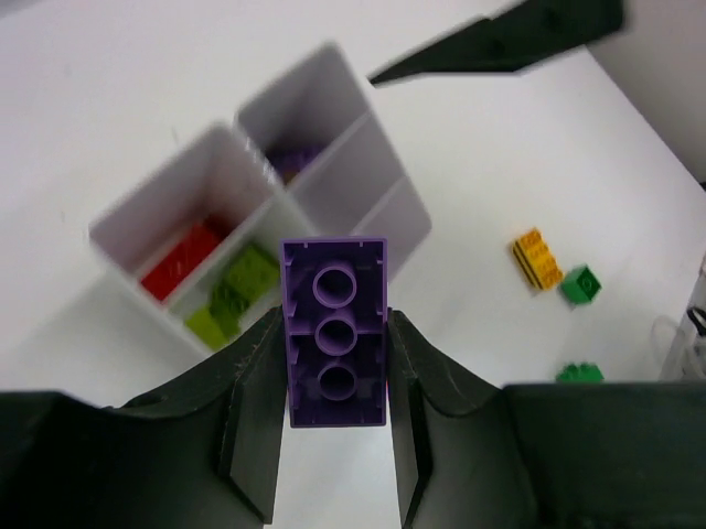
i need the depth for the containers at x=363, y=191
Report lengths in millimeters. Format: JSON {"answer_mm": 371}
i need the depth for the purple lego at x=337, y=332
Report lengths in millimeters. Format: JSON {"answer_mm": 135}
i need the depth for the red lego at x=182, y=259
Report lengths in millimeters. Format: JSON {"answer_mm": 294}
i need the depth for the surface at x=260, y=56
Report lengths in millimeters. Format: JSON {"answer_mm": 408}
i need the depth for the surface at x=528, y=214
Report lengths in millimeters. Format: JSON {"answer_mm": 493}
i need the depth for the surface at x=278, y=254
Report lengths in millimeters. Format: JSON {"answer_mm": 326}
